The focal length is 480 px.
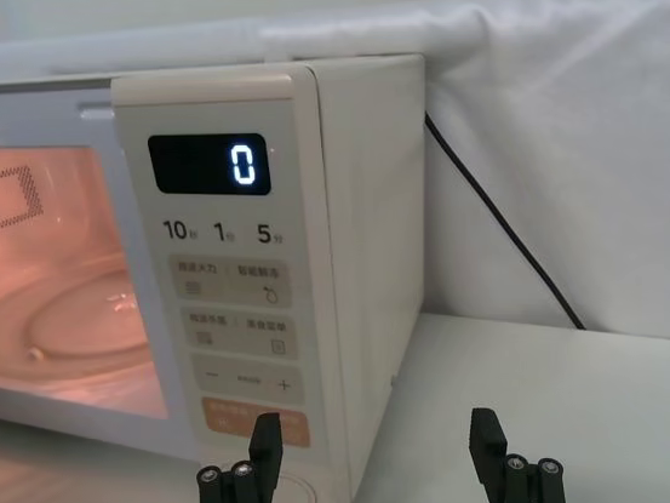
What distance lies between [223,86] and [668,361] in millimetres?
428

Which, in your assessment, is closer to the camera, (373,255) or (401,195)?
(373,255)

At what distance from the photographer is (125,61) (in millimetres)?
533

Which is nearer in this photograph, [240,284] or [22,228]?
[240,284]

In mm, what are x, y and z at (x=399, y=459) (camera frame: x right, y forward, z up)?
(45, 325, -146)

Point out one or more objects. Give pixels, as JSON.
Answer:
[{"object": "black cord", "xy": [507, 226]}]

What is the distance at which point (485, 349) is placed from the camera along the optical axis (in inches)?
17.31

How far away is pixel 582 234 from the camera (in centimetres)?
42.4

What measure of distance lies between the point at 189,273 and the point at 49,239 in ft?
1.434

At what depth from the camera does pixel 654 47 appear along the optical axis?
347mm

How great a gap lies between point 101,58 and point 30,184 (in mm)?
161

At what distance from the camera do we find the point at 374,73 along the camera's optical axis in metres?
0.260

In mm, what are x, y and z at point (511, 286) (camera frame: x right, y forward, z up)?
(180, 477, -36)

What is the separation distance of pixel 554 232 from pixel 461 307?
0.127 meters

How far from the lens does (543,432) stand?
335 millimetres

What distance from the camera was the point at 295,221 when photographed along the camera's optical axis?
191 mm

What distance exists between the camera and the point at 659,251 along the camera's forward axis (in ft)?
1.315

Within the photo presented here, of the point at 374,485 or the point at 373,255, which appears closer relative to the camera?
the point at 373,255
